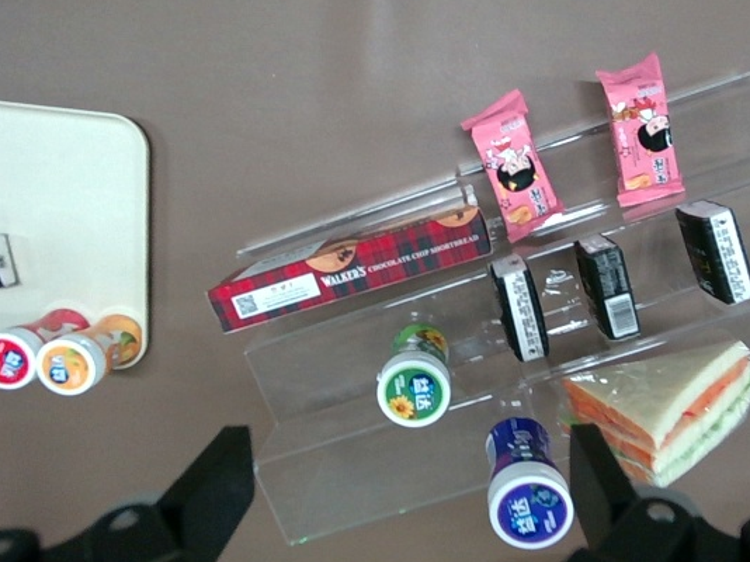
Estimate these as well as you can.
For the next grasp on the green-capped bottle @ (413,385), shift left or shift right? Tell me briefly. Left, judging by the image.
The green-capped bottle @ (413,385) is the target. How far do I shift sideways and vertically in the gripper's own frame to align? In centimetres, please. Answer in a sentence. In the end effector's frame, pointing the fingers straight at the green-capped bottle @ (413,385) calls for a shift of 1.9 centimetres to the left and 8.4 centimetres down.
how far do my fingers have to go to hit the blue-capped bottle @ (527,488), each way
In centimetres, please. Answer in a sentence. I'd say 5.8 centimetres to the right, 12.7 centimetres down and 17.6 centimetres forward.
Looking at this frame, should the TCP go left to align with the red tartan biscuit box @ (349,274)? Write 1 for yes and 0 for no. 1
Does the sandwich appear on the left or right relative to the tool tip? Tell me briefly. Going by the photo, right.
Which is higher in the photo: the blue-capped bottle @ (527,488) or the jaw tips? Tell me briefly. In the photo, the jaw tips appear higher than the blue-capped bottle @ (527,488).
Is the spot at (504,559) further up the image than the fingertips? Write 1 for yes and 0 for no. 0.
